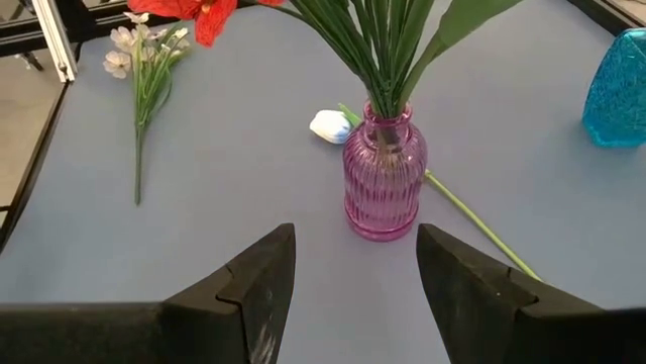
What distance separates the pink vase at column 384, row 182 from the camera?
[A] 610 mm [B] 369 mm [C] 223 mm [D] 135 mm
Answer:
[C] 223 mm
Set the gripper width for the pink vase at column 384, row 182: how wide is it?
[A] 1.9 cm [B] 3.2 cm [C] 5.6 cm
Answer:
[C] 5.6 cm
